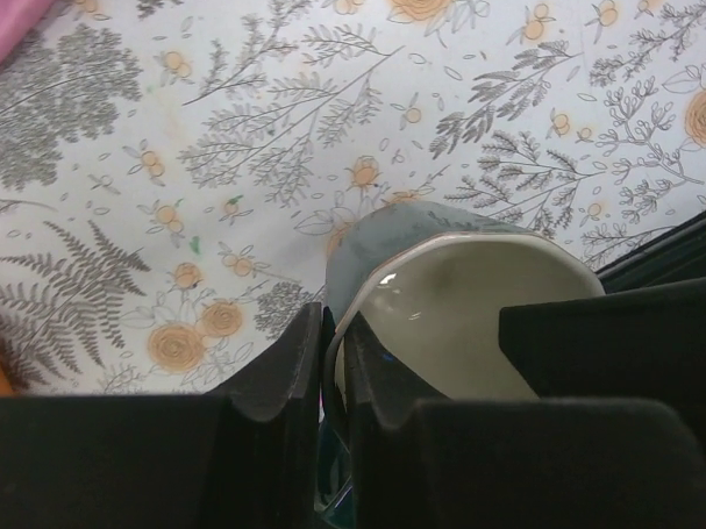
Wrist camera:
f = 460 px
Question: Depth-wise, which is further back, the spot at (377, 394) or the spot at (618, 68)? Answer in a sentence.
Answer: My answer is the spot at (618, 68).

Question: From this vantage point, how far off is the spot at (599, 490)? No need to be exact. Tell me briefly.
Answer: 3 cm.

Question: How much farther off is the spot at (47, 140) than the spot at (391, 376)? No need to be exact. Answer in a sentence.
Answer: Depth difference is 18 cm.

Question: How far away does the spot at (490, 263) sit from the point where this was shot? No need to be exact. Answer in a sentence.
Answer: That's 16 cm.

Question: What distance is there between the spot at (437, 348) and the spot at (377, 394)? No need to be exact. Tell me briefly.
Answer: Close to 10 cm.

